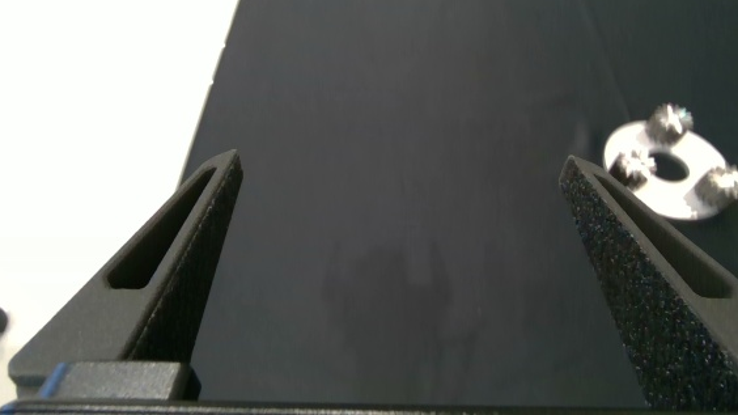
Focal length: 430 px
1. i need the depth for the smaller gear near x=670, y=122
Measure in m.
Its depth is about 0.521 metres.
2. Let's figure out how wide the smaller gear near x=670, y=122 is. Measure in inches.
Looks like 2.1 inches.
